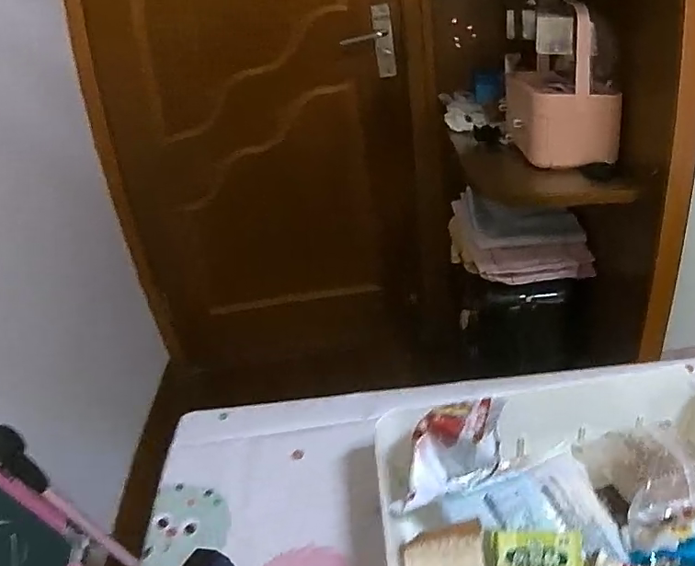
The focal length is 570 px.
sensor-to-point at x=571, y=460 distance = 43 cm
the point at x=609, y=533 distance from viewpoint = 37 cm
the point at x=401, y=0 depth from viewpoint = 127 cm
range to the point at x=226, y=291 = 171 cm
